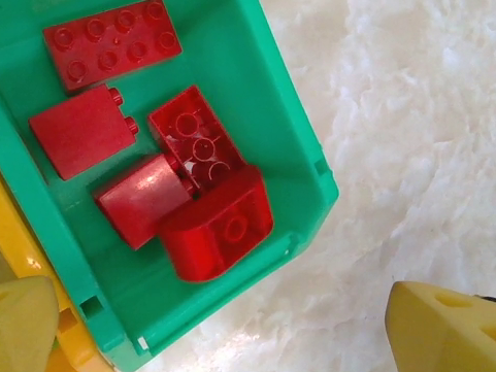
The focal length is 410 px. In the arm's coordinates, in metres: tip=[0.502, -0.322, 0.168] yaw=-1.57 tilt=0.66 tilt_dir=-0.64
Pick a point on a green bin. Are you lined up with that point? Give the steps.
Green bin: at (293, 123)
Spot straight below the gripper: (125, 234)
Error right in the picture ~ 0.063 m
Error up in the picture ~ 0.052 m
Picture right, in the arm's axes = (cos(yaw), sin(yaw)) = (cos(-1.57), sin(-1.57)) = (0.001, -1.000)
Picture up, in the arm's axes = (-sin(yaw), cos(yaw)) = (1.000, 0.001)
Move = error right * picture right + error up * picture up = 0.063 * (0.001, -1.000) + 0.052 * (1.000, 0.001) = (0.052, -0.063) m
Target = tip + move = (0.502, -0.322) + (0.052, -0.063) = (0.554, -0.385) m
Distance to move = sqrt(0.052**2 + (-0.063)**2) = 0.082 m
Lined up (within 0.02 m)? 0.082 >= 0.02, so no
